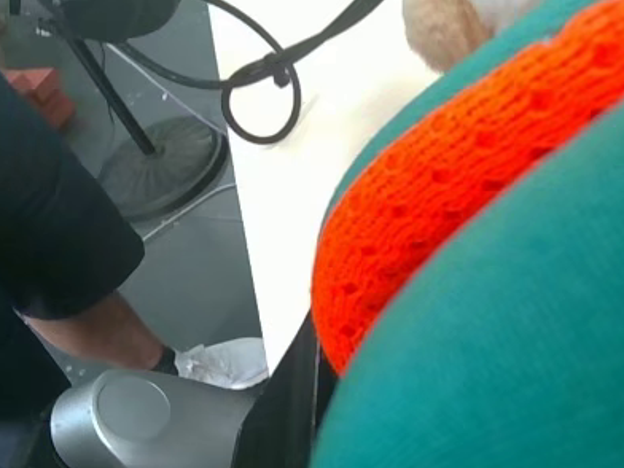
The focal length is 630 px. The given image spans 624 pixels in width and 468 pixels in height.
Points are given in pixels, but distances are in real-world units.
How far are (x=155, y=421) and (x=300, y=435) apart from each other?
378 mm

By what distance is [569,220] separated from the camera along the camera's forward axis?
4.8 cm

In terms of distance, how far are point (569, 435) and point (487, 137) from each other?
0.083 feet

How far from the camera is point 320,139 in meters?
0.390

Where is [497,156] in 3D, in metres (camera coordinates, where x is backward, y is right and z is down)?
(-0.053, 0.016, -0.007)

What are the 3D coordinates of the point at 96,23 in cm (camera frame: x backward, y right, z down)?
(-30.4, -10.0, -9.8)

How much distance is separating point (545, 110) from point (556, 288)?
0.015 metres

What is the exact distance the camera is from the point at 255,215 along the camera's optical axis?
0.361m

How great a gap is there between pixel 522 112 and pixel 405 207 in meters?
0.013

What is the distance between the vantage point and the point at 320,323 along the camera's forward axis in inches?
2.55

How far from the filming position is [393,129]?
61 millimetres

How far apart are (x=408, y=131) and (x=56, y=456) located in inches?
16.25

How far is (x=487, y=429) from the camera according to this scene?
1.90 inches

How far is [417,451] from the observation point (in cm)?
5.0

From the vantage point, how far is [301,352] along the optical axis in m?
0.073

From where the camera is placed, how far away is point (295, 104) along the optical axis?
0.412 metres

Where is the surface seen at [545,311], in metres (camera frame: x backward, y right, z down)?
(-0.047, 0.018, 0.006)

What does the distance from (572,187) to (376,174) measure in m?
0.018
